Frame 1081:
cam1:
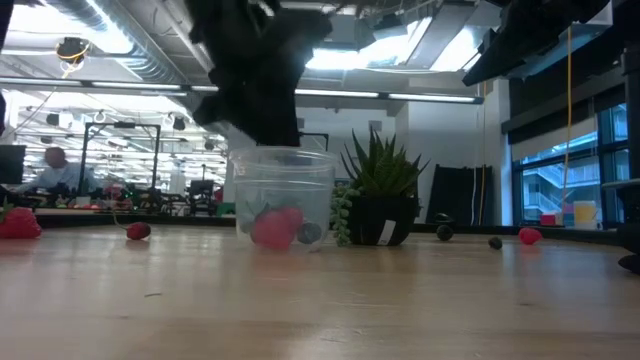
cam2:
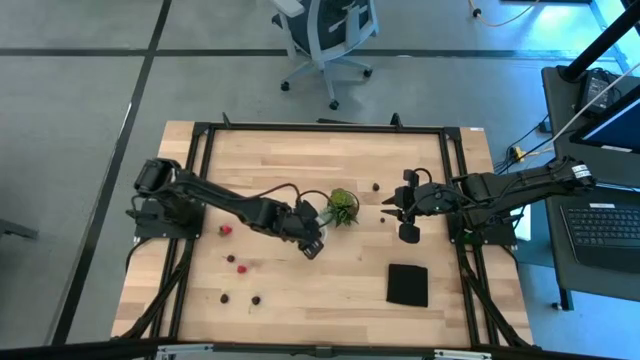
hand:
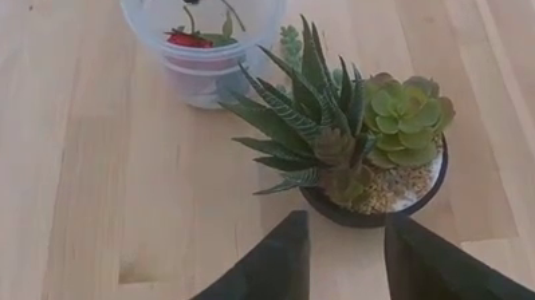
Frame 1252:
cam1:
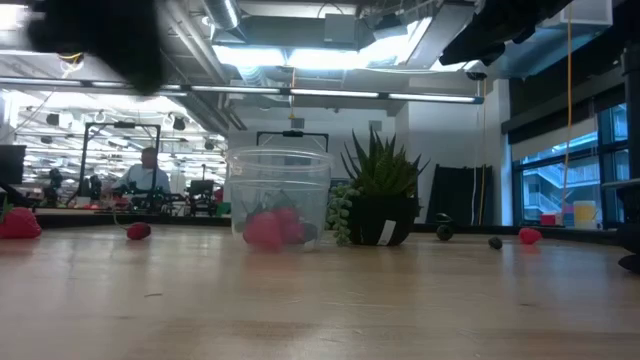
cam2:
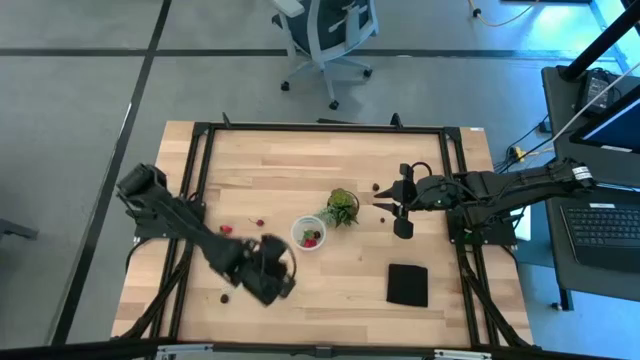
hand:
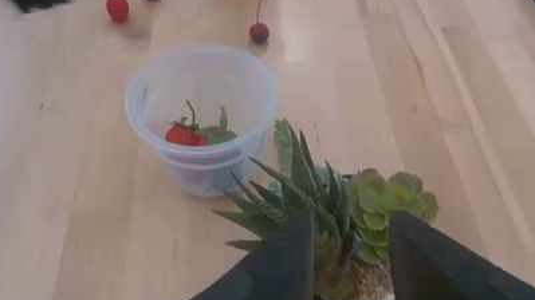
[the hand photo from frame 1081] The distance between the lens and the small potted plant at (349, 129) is 0.24 m.
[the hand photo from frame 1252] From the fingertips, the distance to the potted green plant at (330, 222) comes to 0.13 m.
